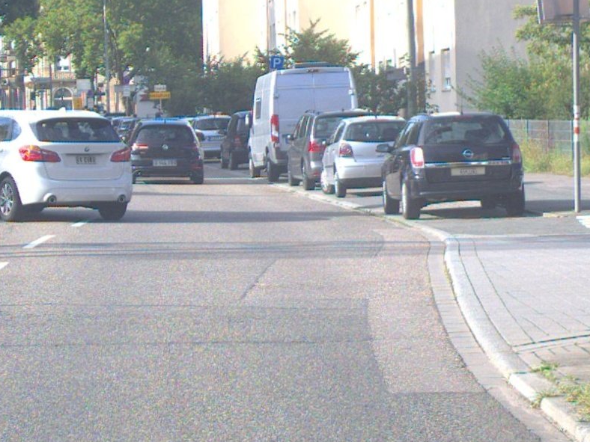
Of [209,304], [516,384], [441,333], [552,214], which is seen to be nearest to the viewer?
[516,384]

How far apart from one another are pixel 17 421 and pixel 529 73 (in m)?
57.3

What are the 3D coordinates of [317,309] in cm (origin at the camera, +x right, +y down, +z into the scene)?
(16, 65, 1899)

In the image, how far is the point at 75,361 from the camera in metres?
15.7

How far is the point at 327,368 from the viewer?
15.2 m

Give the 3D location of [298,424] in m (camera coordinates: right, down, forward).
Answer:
(0.02, 1.01, 12.81)

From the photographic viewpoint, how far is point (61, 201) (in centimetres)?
3503

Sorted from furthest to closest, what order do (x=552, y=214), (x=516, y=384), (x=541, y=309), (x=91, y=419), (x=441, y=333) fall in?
(x=552, y=214) > (x=541, y=309) > (x=441, y=333) > (x=516, y=384) > (x=91, y=419)

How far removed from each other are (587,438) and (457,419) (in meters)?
1.40

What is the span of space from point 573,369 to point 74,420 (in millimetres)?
3019

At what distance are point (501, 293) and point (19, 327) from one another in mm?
3928

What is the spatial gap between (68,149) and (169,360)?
63.9 feet

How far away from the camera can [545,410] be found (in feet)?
43.0

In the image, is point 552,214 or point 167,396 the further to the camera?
point 552,214

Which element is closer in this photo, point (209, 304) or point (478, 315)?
point (478, 315)

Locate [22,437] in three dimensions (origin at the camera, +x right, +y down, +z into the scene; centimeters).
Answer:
(-130, 103, 1219)

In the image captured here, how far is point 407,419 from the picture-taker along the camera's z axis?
12.8m

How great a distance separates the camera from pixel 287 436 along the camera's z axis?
12.2 m

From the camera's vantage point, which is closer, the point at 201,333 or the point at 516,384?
the point at 516,384

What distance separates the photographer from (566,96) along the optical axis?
217 feet

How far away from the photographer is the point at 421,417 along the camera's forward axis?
512 inches

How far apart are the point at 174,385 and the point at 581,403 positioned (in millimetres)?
2470

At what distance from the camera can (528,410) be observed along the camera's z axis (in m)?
13.1
